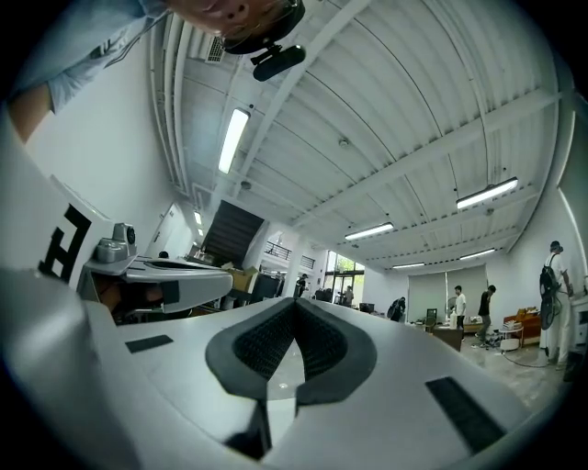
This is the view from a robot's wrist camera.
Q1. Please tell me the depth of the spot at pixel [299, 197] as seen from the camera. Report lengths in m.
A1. approximately 2.909 m

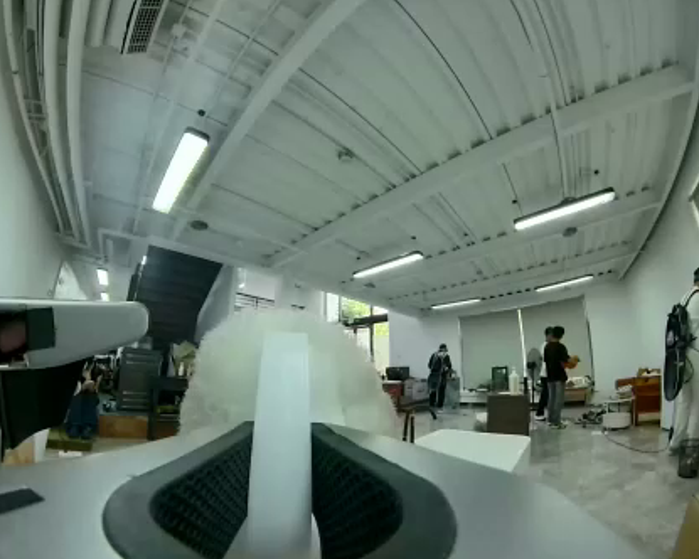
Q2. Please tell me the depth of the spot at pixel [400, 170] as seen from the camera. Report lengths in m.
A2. approximately 2.506 m

